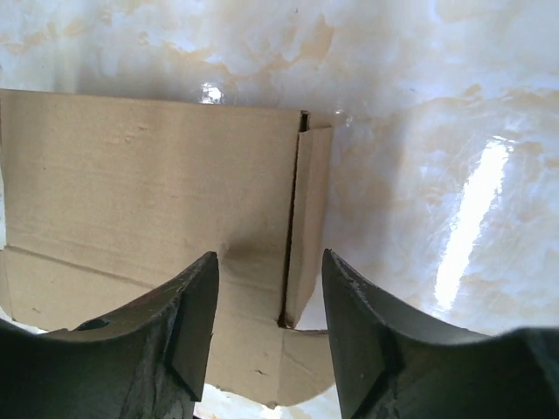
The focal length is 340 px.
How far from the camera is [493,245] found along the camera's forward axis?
169mm

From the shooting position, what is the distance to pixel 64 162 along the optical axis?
0.177 metres

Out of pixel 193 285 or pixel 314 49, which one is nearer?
pixel 193 285

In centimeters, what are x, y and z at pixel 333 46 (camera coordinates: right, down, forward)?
(2.7, -8.4, 17.1)

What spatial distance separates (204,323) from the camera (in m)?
0.114

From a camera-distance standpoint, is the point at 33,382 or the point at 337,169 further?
the point at 337,169

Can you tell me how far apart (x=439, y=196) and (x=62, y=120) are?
19.5 cm

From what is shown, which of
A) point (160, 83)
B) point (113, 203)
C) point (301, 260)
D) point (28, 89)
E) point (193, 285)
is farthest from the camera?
point (28, 89)

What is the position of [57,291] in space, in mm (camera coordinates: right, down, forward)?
(-127, 45, 194)

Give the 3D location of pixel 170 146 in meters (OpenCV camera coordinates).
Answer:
(-0.049, -0.030, 0.154)

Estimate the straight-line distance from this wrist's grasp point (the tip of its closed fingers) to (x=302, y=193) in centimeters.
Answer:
3.3

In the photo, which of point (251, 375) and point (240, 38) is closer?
point (251, 375)

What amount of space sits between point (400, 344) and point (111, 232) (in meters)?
0.158

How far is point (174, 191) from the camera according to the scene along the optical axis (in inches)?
6.23

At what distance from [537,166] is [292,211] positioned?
116 mm

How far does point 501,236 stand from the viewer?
16.7cm

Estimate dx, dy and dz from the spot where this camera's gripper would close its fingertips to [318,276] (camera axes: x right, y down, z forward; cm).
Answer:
(2.7, 1.8, 5.6)

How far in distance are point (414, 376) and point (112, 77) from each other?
0.778 feet

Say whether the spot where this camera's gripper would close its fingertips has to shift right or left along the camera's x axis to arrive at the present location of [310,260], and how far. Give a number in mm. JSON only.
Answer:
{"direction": "right", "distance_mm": 19}

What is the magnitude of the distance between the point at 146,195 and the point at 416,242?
140 mm

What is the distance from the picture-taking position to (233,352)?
0.165m

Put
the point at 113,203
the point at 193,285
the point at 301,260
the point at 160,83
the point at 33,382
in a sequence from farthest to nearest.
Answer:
the point at 160,83 → the point at 113,203 → the point at 301,260 → the point at 193,285 → the point at 33,382

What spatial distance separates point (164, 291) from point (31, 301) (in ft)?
0.528

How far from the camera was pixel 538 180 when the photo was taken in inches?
6.17

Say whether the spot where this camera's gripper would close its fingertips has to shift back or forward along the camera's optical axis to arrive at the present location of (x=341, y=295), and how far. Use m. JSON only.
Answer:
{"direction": "back", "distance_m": 0.044}

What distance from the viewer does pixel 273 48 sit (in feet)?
0.594

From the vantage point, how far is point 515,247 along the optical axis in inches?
6.55
